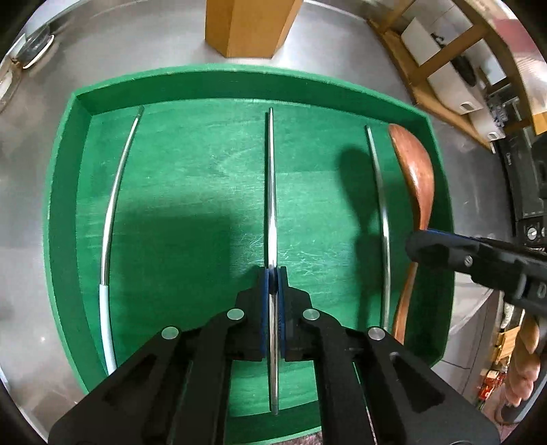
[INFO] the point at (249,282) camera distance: 0.13 m.
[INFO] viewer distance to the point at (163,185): 0.12 m.
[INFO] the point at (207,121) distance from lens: 0.13 m.
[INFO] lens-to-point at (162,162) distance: 0.12 m.
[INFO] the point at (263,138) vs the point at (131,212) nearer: The point at (131,212).
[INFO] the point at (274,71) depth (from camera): 0.12 m.
